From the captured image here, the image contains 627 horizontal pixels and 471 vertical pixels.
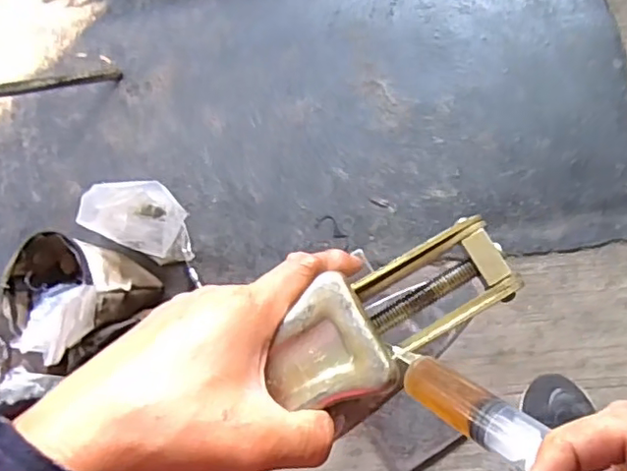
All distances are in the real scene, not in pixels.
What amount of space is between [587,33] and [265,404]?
66.5 centimetres

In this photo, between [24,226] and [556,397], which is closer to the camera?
[556,397]

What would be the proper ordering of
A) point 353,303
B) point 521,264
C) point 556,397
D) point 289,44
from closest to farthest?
point 353,303 < point 556,397 < point 521,264 < point 289,44

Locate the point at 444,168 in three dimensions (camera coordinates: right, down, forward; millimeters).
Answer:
(162, -81, 721)

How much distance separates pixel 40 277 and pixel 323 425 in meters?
0.528

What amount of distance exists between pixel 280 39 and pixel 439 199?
0.291 meters

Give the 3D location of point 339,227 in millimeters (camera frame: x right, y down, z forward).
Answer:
(34, -9, 726)

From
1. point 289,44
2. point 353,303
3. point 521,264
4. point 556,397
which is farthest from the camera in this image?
point 289,44

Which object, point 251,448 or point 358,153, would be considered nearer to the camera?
point 251,448

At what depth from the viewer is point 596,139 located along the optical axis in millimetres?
693

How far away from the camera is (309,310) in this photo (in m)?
0.292

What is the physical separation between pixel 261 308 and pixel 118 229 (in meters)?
0.458

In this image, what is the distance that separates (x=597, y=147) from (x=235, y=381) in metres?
0.592

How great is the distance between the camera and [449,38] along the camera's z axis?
2.469ft

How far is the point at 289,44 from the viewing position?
0.781 metres

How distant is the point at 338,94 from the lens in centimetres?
76.2

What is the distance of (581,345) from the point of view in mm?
656

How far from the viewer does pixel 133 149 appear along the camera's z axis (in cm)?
79.3

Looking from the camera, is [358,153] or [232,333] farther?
[358,153]

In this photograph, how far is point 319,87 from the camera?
0.765 m

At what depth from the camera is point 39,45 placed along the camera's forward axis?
2.766 feet

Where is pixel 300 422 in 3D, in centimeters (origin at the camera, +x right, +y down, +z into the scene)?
(-0.5, 8.4, 27.0)

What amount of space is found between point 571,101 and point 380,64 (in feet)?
0.792
